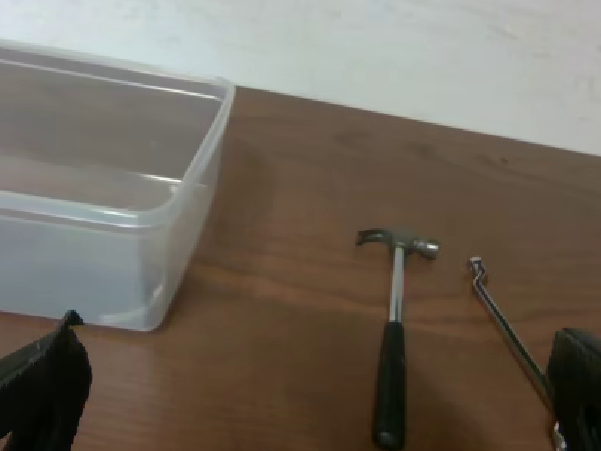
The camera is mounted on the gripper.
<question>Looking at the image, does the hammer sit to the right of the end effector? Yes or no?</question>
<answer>Yes</answer>
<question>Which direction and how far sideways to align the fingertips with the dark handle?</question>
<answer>Right by 47 mm</answer>
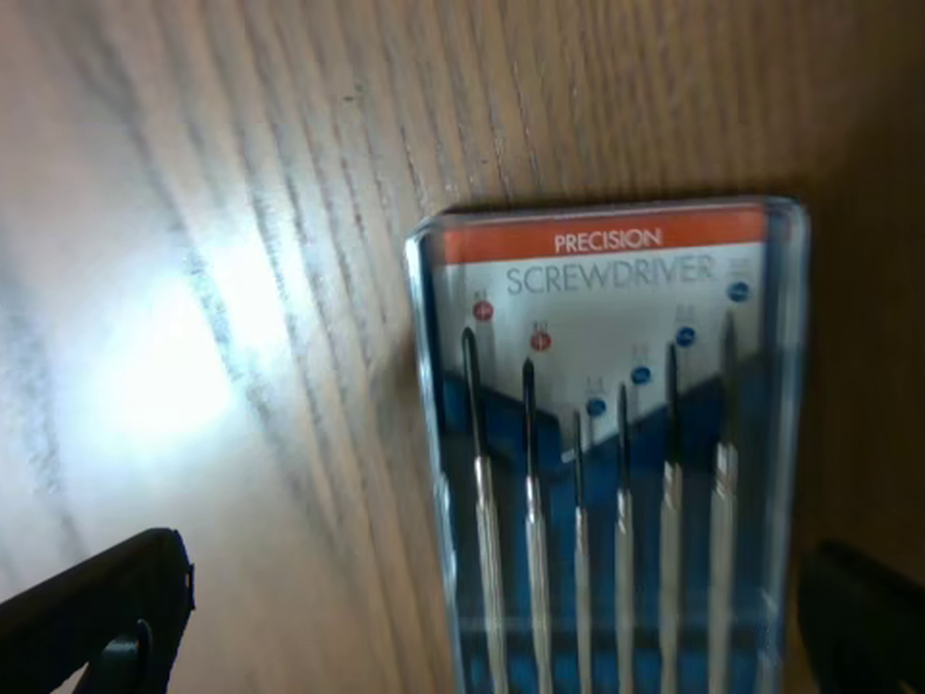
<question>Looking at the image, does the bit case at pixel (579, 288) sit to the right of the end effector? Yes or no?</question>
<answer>Yes</answer>
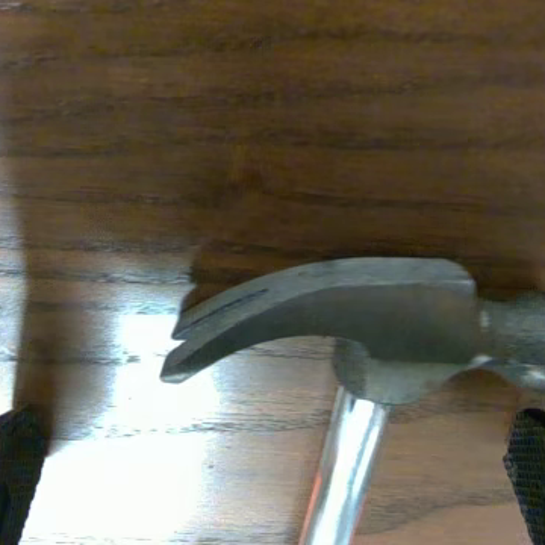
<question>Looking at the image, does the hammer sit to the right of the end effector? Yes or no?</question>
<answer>Yes</answer>
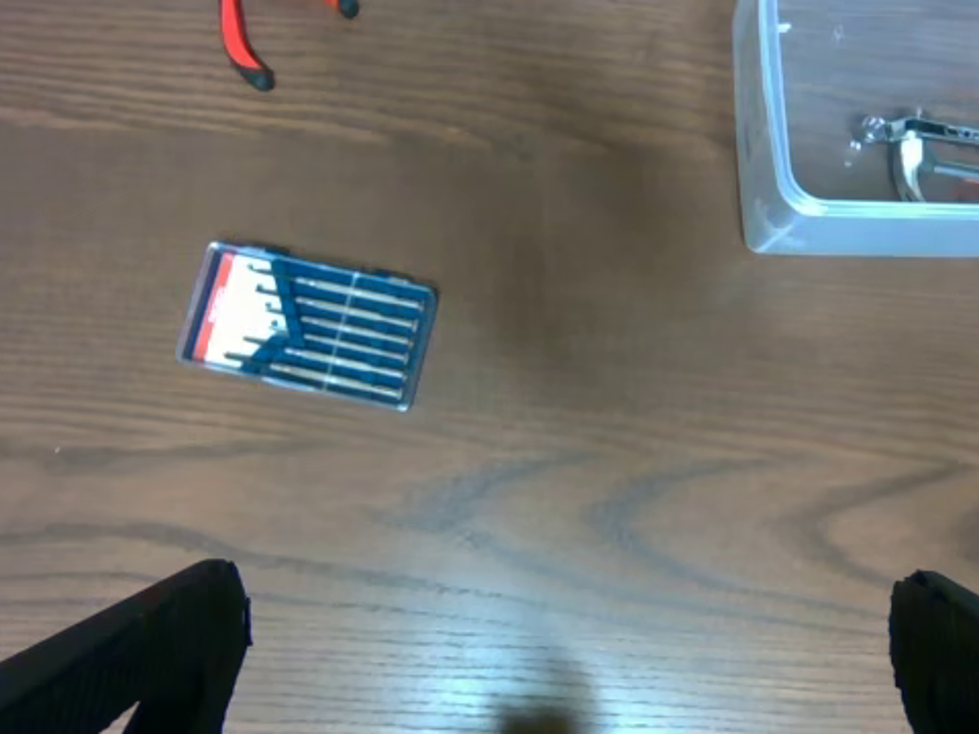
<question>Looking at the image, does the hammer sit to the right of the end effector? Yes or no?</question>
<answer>Yes</answer>
